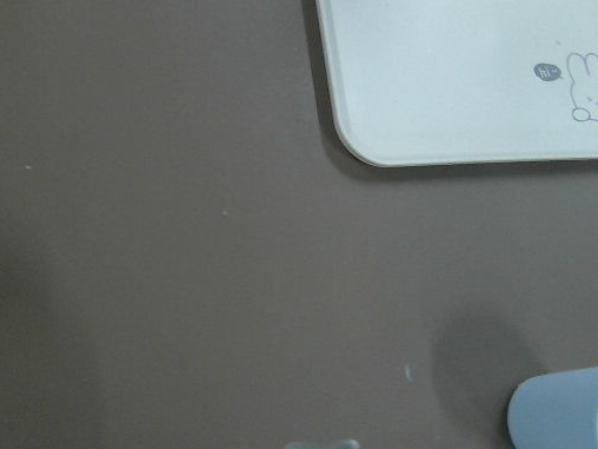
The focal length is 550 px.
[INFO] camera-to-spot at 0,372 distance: 10.7 inches
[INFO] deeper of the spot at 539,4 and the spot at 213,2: the spot at 539,4
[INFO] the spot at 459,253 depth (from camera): 15.0 inches
